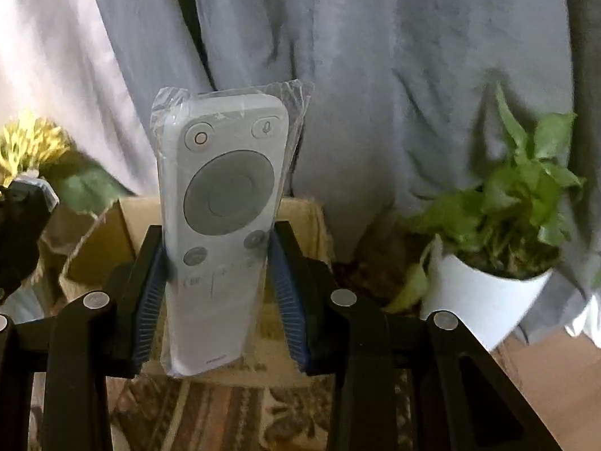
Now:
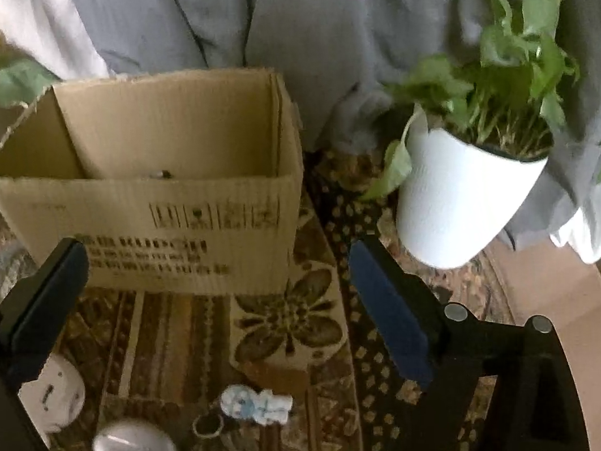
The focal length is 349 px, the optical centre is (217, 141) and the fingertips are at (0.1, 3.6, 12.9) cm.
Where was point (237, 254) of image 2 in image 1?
[273, 356]
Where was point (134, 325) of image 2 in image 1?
[179, 406]
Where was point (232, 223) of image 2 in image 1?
[272, 335]
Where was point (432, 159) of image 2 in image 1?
[446, 278]
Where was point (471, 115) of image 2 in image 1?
[483, 238]
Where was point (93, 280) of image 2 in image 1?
[146, 367]
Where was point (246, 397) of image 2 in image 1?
out of view
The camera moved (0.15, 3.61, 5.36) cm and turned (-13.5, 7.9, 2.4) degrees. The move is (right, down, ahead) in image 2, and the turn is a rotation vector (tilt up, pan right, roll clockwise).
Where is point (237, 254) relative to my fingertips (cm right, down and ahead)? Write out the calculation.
Match in image 1: (273, 356)
Lens distortion: too large to triangulate
Depth ~ 24.1 cm
Right of the camera ~ 1.4 cm
Down from the camera ~ 8.1 cm
Offset = (right, down, depth) - fingertips = (1.4, 8.1, 24.1) - (0.1, 3.6, 12.9) = (1.3, 4.5, 11.2) cm
Between the fingers? no
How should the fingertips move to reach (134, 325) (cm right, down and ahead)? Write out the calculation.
Match in image 1: (179, 406)
Lens distortion: too large to triangulate
Depth ~ 27.0 cm
Right of the camera ~ -7.3 cm
Down from the camera ~ 16.1 cm
Offset = (right, down, depth) - fingertips = (-7.3, 16.1, 27.0) - (0.1, 3.6, 12.9) = (-7.4, 12.5, 14.1) cm
Between the fingers? no
